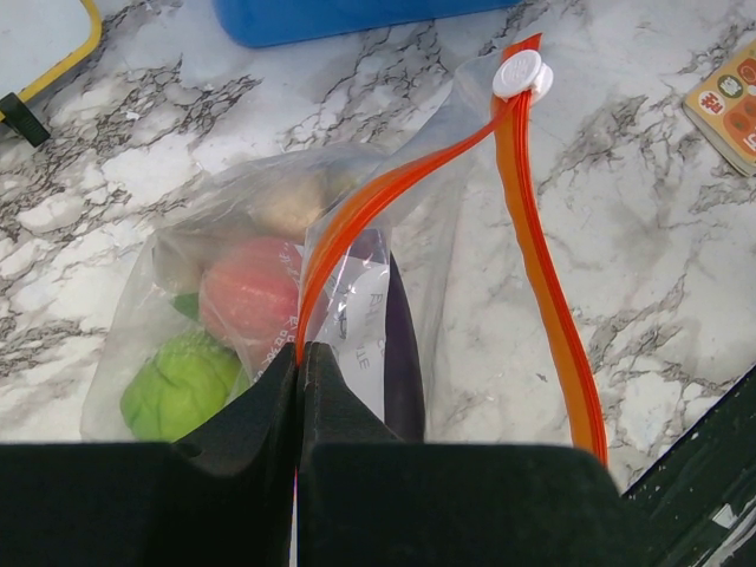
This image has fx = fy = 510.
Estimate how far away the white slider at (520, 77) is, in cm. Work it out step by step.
Physical size: about 1.5 cm
Opposite edges: (504, 61), (540, 97)
Apparent size = sqrt((540 - 504)^2 + (97 - 61)^2) = 51 px
Distance = focal length * physical size / apparent size = 510 * 1.5 / 51 = 15.0 cm
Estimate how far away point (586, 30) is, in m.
0.41
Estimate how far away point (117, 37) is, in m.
0.35
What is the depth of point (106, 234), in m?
0.32
